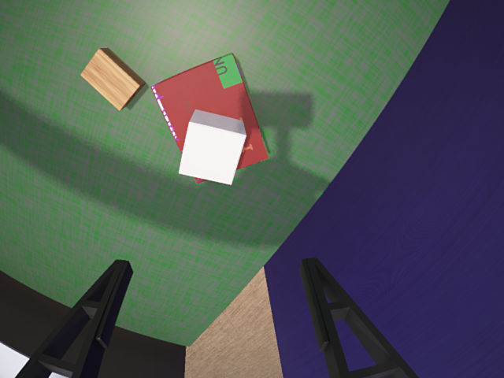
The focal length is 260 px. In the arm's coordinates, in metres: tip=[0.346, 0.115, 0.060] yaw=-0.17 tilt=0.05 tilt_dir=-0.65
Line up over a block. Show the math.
Block: at (213, 146)
Going straight down, the gripper lands at: (218, 149)
Error right in the picture ≈ -0.003 m
Error up in the picture ≈ 0.002 m
Picture right, in the arm's axes = (cos(yaw), sin(yaw)) = (cos(-0.17), sin(-0.17)) = (0.986, -0.169)
Picture up, in the arm's axes = (-sin(yaw), cos(yaw)) = (0.169, 0.986)
Move = error right × picture right + error up × picture up = -0.003 × (0.986, -0.169) + 0.002 × (0.169, 0.986) = (-0.003, 0.002) m
Target = tip + move = (0.346, 0.115) + (-0.003, 0.002) = (0.343, 0.117) m
Length of the move = √((-0.003)² + 0.002²) = 0.004 m
Lined up to begin with (within 0.02 m)? 0.004 < 0.02, so yes
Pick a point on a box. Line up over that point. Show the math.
Box: at (213, 97)
Going straight down, the gripper lands at: (218, 149)
Error right in the picture ≈ -0.004 m
Error up in the picture ≈ 0.031 m
Picture right, in the arm's axes = (cos(yaw), sin(yaw)) = (cos(-0.17), sin(-0.17)) = (0.986, -0.169)
Picture up, in the arm's axes = (-sin(yaw), cos(yaw)) = (0.169, 0.986)
Move = error right × picture right + error up × picture up = -0.004 × (0.986, -0.169) + 0.031 × (0.169, 0.986) = (0.001, 0.031) m
Target = tip + move = (0.346, 0.115) + (0.001, 0.031) = (0.347, 0.146) m
Length of the move = √(0.001² + 0.031²) = 0.031 m
Lined up to begin with (within 0.02 m)? 0.031 ≥ 0.02, so no
